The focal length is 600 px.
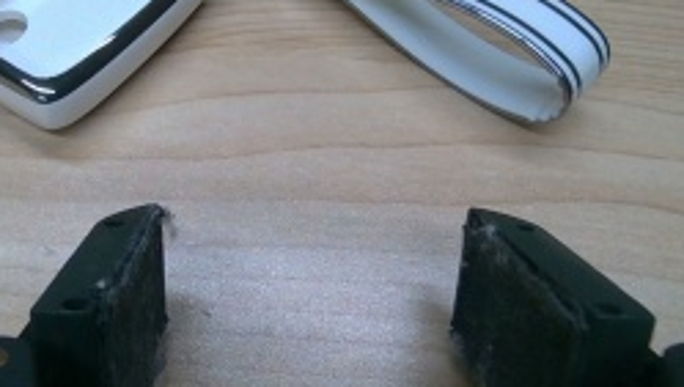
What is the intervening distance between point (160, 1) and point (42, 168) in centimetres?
4.5

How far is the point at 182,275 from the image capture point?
110mm

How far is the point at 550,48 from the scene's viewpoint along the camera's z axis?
12.6 centimetres

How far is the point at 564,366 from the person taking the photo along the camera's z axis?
6.9cm

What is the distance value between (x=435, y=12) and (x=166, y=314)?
0.298 ft

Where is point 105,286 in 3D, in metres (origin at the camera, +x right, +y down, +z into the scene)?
(-0.028, 0.011, 0.067)

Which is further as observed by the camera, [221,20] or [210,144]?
[221,20]

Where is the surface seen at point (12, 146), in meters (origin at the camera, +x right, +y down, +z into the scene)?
(-0.071, -0.010, 0.121)

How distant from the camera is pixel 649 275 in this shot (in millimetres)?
123

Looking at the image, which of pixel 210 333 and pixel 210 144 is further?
pixel 210 144

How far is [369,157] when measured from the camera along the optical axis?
130mm

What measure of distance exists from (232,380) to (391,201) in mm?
49

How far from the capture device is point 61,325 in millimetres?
62

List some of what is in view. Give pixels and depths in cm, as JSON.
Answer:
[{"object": "white car key fob", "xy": [78, 12], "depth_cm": 12.7}]

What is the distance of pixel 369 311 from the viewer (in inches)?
4.36

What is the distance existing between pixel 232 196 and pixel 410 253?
3.7cm

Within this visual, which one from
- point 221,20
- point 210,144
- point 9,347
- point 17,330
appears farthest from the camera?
point 221,20

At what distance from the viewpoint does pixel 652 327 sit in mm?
68
